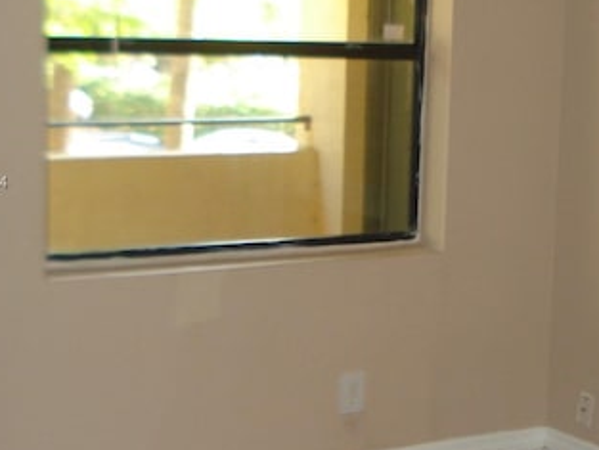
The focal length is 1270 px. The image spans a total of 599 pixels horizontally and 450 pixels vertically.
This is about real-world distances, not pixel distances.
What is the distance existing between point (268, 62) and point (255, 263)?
0.65 metres

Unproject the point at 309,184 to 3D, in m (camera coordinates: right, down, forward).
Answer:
(0.03, -0.14, 4.28)

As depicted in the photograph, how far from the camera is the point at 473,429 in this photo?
454 cm

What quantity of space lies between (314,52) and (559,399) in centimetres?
157

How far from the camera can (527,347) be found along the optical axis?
4.63 m

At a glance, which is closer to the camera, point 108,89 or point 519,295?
point 108,89

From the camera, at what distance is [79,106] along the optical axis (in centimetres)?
382

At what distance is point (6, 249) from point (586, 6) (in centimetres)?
215

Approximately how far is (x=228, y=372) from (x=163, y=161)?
69 cm

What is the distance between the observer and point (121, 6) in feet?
12.6

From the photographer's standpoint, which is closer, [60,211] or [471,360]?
[60,211]

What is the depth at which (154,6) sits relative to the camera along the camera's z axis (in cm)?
390

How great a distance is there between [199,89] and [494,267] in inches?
49.4

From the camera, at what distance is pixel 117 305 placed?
3.84 metres

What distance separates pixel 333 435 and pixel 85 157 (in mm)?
1242

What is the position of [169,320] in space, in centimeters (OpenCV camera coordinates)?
(-39, 29, 392)

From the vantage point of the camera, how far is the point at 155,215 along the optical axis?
157 inches

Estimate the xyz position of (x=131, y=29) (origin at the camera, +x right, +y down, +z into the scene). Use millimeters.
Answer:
(-508, -590, 3866)

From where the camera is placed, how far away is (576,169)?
14.8 feet

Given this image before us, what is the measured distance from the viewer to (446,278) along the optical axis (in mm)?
4408
